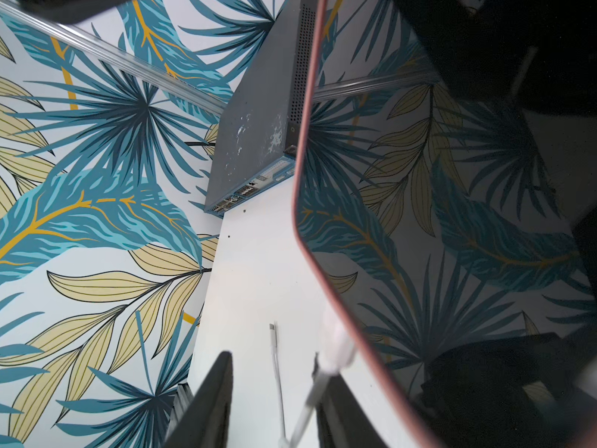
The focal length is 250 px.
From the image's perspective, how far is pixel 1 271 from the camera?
0.444 m

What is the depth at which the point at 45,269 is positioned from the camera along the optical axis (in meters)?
0.484

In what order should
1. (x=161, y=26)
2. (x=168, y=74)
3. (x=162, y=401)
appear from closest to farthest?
1. (x=161, y=26)
2. (x=162, y=401)
3. (x=168, y=74)

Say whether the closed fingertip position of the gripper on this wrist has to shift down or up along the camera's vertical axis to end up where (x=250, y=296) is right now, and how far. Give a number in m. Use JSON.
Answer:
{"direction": "down", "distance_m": 0.058}

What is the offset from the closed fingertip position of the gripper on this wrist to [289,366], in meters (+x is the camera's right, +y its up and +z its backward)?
(-0.001, -0.093, -0.176)

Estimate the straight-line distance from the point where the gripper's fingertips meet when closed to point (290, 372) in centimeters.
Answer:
19.8

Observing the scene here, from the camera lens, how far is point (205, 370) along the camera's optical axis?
18.56 inches

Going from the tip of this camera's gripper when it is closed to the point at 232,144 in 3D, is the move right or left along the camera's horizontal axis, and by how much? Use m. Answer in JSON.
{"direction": "left", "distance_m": 0.141}

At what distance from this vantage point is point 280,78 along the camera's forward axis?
0.378 m

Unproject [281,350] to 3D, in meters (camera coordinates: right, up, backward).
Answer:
(-0.021, -0.135, -0.290)

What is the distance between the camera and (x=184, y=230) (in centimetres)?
66.2

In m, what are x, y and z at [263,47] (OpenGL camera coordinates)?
(-0.072, 0.324, -0.486)

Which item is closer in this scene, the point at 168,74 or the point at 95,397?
the point at 95,397

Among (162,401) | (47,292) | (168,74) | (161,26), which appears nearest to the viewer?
(47,292)

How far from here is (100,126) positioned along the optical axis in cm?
57.8

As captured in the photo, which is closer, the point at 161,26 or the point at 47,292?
the point at 47,292

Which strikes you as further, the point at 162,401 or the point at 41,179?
the point at 162,401

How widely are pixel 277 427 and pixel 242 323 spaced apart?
0.154 metres

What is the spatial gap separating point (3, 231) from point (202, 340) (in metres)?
0.459

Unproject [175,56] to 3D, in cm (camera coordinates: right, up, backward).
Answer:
(-32.1, 40.3, -61.4)

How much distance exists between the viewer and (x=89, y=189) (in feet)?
1.793

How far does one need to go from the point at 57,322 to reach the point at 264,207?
50.9cm

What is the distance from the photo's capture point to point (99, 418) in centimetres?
51.0

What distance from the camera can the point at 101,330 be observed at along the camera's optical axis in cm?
52.8

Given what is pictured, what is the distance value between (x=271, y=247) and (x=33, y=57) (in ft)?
2.345

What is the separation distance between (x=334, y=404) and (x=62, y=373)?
0.701 m

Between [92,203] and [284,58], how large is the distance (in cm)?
53.1
